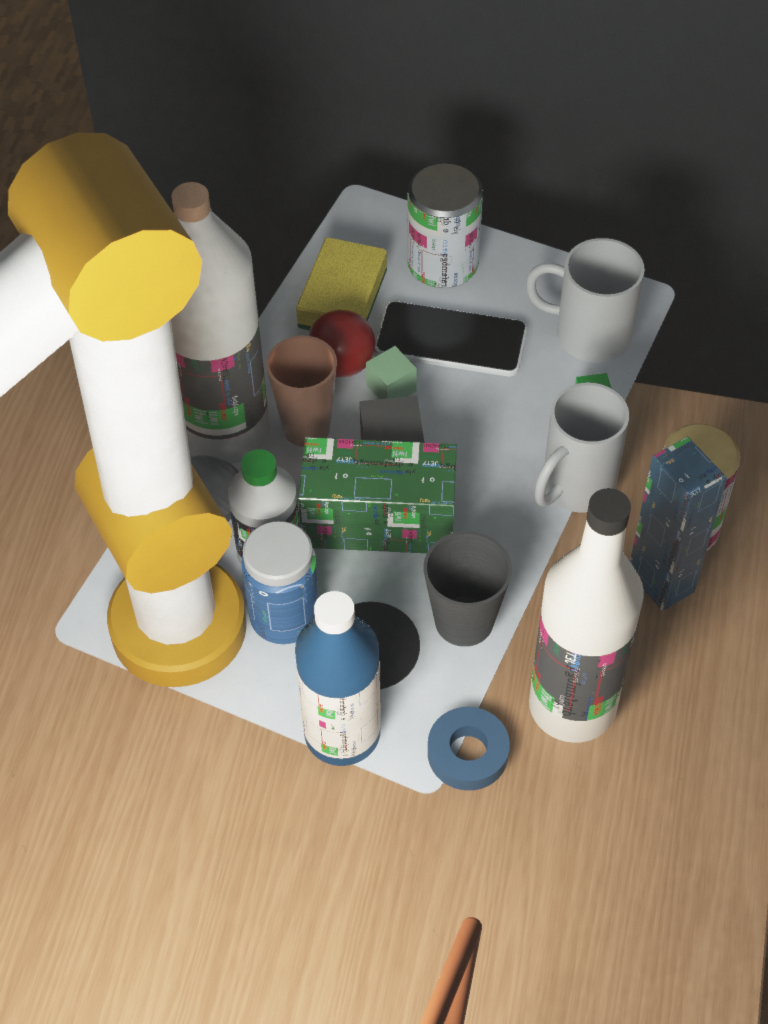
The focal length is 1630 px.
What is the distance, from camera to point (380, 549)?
1492mm

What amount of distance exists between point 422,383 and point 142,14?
54.7 cm

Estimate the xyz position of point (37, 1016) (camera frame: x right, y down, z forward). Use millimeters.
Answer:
(-268, 390, 1260)

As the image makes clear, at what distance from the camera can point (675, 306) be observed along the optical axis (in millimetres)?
1985

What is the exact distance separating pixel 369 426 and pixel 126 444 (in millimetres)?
382

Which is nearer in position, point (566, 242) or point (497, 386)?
point (497, 386)

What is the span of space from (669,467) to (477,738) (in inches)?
11.09

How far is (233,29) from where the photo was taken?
1777mm

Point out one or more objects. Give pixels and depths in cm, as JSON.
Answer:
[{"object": "phone", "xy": [452, 338], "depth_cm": 162.8}, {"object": "ball", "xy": [346, 339], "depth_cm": 156.0}]

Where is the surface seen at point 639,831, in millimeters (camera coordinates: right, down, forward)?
(210, 263, 1341)

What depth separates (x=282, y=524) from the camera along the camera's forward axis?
1.38 metres

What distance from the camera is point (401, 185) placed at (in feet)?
6.29

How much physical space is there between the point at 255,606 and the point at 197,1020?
0.34 metres

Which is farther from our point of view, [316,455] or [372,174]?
[372,174]

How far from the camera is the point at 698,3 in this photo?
63.92 inches

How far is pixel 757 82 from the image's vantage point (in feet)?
5.53

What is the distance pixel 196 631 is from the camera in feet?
4.59

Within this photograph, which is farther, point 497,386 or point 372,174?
point 372,174
